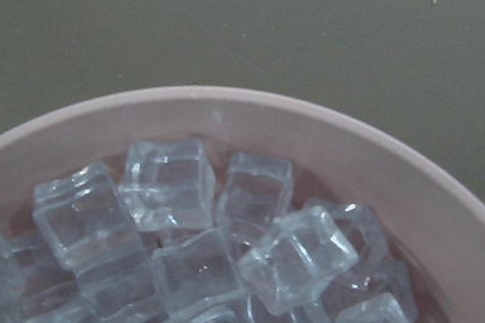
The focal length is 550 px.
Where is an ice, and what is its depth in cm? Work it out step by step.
Pixel: (208, 282)
Edges: (157, 289), (229, 261)
Apparent size = √((229 − 157)² + (289 − 261)²) = 77 px
Real size ≈ 2.3 cm
Distance from the camera = focal length × real size ÷ apparent size = 550 × 2.3 ÷ 77 = 16.4 cm
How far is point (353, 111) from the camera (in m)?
0.241
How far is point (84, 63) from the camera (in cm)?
25.4
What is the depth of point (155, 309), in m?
0.164
